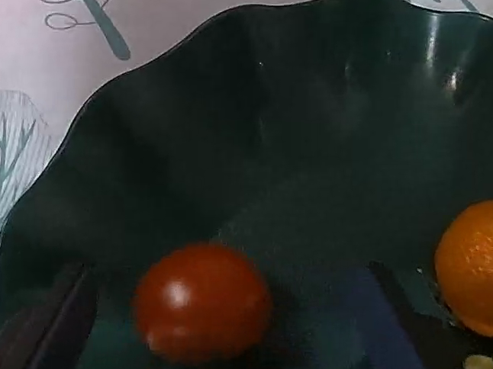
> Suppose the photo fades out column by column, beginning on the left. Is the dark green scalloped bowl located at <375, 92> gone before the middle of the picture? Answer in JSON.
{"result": "no"}
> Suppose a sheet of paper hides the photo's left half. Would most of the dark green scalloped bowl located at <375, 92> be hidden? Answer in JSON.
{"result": "no"}
